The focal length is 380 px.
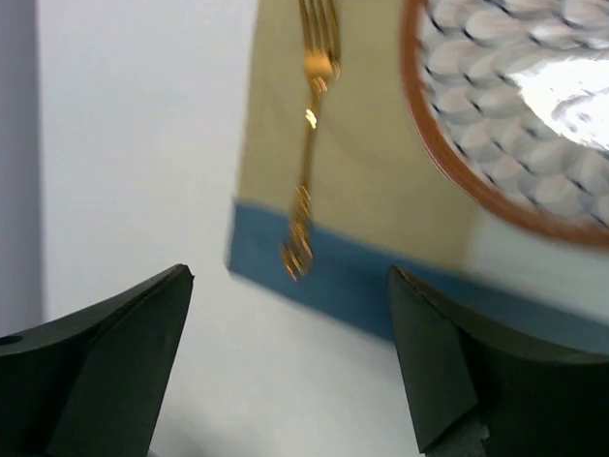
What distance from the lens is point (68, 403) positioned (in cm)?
7.3

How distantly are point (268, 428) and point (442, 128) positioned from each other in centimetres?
28.4

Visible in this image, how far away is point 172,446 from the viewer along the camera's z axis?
0.41m

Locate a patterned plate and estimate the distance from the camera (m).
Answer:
[517, 121], 0.194 m

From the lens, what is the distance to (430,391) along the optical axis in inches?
4.00

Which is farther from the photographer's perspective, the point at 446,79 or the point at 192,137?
the point at 192,137

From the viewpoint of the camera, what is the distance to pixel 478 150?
0.20 metres

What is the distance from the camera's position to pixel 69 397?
0.07 metres

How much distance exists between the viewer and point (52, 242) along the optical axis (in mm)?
495

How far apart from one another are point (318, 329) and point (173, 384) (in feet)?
0.67

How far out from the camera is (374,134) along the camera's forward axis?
24.0 centimetres

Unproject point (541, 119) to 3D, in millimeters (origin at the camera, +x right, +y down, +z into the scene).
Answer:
(119, -55, 190)

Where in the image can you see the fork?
(309, 140)

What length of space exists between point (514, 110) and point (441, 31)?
0.06 m

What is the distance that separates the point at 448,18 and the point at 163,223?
29.2cm

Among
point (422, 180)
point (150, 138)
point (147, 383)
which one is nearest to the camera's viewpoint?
point (147, 383)

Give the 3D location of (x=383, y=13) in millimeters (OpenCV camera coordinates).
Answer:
(48, -129, 227)

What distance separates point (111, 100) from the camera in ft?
1.26

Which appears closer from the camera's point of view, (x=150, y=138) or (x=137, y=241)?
(x=150, y=138)
